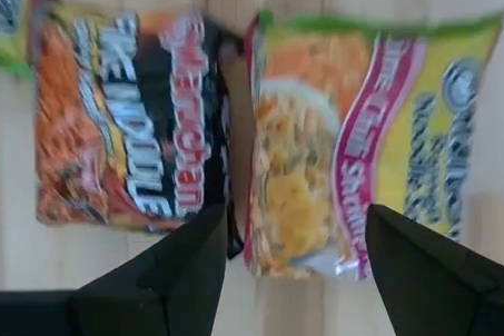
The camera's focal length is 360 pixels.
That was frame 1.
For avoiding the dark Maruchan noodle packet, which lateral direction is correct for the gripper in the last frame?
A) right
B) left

A) right

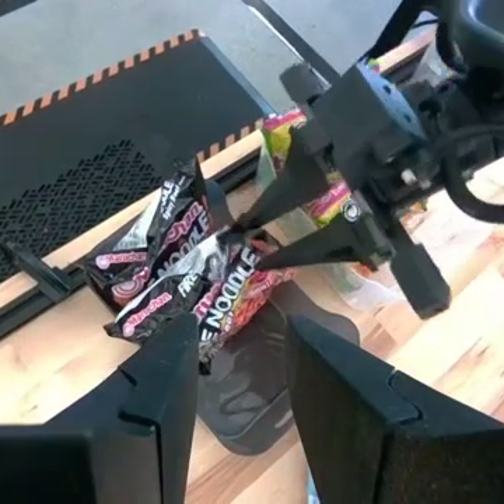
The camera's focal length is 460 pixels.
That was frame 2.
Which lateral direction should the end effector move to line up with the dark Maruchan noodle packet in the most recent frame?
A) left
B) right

A) left

